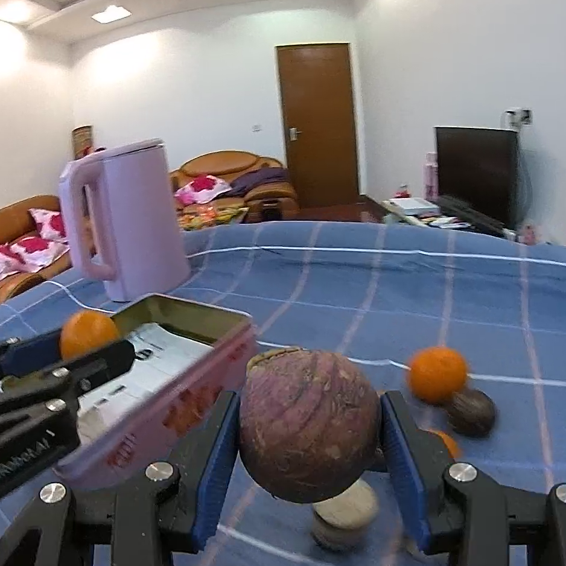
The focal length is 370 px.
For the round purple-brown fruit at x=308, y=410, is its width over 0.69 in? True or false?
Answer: true
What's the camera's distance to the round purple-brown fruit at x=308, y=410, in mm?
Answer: 95
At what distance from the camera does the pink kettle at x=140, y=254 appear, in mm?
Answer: 468
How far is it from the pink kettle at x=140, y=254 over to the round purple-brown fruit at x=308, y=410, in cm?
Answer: 44.8
